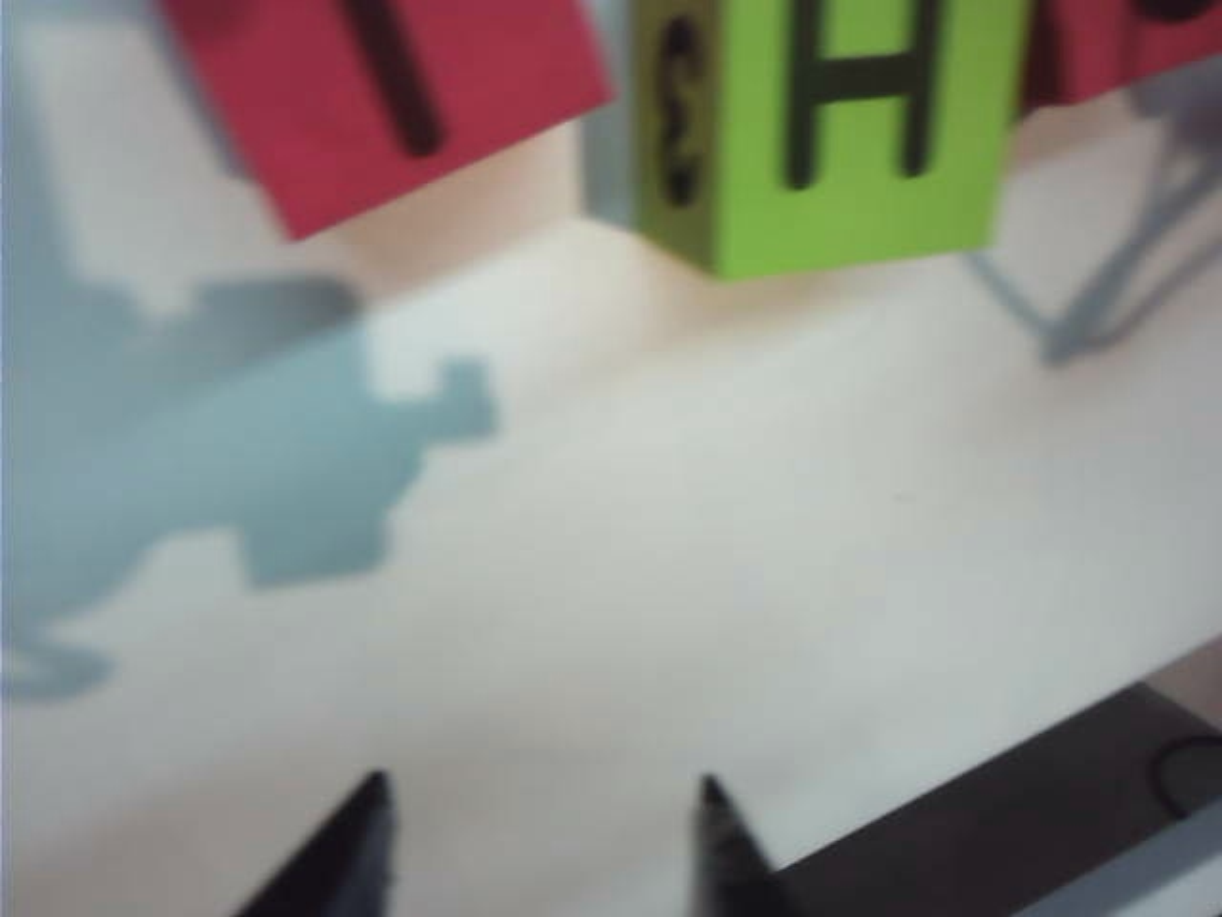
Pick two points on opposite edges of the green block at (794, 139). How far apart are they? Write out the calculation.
Actual span ≈ 6.5 cm
Edge pixels: (638, 139), (1005, 139)
Apparent span = 1005 - 638 = 367 px
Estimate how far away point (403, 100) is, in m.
0.117
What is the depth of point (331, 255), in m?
0.169
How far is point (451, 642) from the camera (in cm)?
20.9
